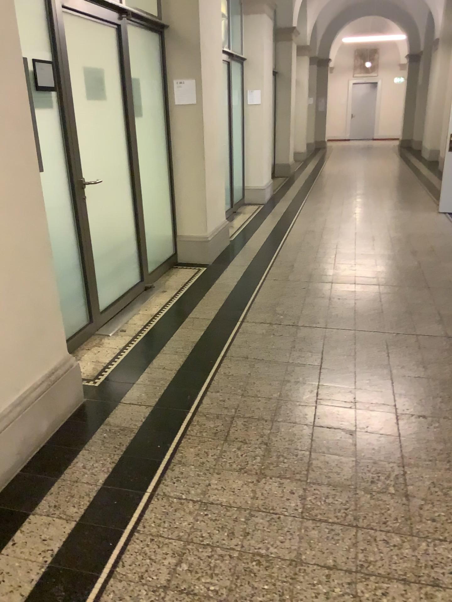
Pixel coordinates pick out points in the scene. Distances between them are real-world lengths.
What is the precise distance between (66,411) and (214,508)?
1013 millimetres

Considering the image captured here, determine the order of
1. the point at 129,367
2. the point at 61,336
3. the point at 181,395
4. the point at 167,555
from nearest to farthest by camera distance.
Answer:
the point at 167,555, the point at 61,336, the point at 181,395, the point at 129,367

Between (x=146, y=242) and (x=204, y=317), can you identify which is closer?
(x=204, y=317)

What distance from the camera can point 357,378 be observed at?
113 inches

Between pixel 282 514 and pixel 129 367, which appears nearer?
pixel 282 514

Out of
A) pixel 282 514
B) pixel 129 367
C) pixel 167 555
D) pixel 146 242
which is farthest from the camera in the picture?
pixel 146 242

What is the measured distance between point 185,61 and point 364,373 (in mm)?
3301

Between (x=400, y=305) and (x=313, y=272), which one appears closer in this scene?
(x=400, y=305)

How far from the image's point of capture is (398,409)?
258cm

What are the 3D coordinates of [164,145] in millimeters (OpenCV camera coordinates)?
(-588, -1451, 4863)

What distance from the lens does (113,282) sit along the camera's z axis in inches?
154

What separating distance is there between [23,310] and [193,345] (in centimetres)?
132

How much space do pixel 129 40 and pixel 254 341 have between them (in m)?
2.52

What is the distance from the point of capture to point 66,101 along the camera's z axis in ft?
9.68

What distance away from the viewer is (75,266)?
331 cm

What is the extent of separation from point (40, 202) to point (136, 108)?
6.75 feet

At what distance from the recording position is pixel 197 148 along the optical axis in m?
4.80

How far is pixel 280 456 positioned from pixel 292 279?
2480 millimetres

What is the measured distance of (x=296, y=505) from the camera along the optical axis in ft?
6.46

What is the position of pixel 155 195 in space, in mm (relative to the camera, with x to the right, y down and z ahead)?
(-652, -929, 4664)

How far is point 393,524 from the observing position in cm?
187

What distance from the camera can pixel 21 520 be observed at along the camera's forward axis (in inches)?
76.1

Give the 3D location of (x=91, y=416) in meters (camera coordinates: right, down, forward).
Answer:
(-0.69, 0.63, 2.59)
